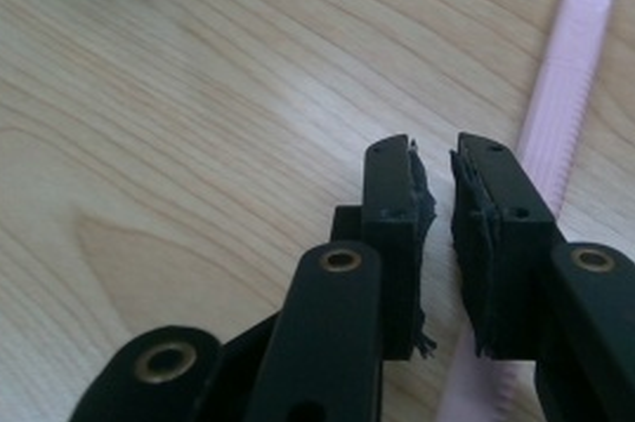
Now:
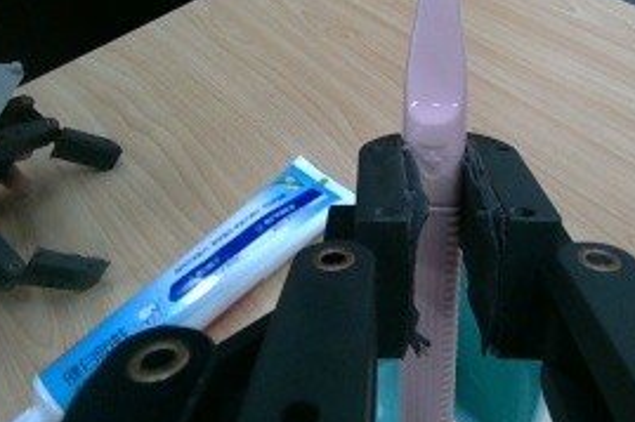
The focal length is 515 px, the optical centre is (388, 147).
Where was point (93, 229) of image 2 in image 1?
out of view
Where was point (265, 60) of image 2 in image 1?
out of view
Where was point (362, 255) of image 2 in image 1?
on the gripper
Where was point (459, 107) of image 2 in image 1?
moved
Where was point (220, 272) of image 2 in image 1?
out of view
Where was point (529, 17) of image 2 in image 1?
out of view
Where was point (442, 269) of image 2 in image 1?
moved
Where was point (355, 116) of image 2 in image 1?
out of view
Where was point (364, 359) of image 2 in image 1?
on the gripper
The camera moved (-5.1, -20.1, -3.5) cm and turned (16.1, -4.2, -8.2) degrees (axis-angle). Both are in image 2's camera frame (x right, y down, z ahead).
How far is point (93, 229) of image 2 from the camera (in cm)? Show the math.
Same point in image 1: out of view, so can't triangulate
Estimated depth ≈ 34.0 cm
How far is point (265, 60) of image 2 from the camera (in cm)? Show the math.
Same point in image 1: out of view, so can't triangulate
Estimated depth ≈ 44.0 cm
